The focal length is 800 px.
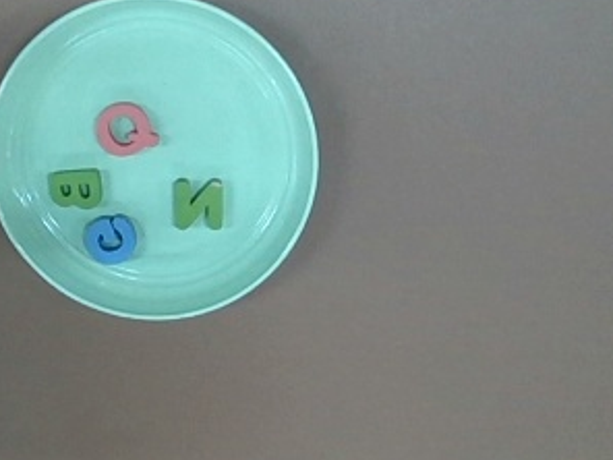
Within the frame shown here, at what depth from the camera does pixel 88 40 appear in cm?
46.2

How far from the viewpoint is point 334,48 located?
481 millimetres

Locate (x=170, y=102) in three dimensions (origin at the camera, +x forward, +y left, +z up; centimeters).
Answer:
(48.0, 8.3, 7.7)

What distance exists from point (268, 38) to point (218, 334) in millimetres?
194

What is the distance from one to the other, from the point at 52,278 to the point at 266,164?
150mm

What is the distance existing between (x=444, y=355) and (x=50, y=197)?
10.91 inches

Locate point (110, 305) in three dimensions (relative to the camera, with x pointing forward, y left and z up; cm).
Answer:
(49.6, 12.4, -4.8)

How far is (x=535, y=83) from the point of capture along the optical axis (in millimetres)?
498

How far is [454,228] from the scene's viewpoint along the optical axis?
52.1 centimetres

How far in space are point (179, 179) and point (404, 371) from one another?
7.85 inches

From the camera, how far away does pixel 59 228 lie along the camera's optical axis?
0.493m

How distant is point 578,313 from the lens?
0.544m

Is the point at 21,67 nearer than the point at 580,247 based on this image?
Yes

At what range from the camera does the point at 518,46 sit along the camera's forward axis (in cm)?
49.1

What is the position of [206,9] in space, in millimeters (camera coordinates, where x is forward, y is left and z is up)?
(448, 57, 124)

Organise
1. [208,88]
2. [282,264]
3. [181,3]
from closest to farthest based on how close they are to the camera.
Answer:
[181,3]
[208,88]
[282,264]

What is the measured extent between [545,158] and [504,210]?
0.131 feet

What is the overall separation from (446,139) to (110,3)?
216 millimetres

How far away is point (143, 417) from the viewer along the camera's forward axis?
0.542 meters

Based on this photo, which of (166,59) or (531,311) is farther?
(531,311)

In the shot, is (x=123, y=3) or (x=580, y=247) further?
(x=580, y=247)

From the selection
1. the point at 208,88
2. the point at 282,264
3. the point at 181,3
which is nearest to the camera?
the point at 181,3

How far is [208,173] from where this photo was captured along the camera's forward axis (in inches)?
19.44
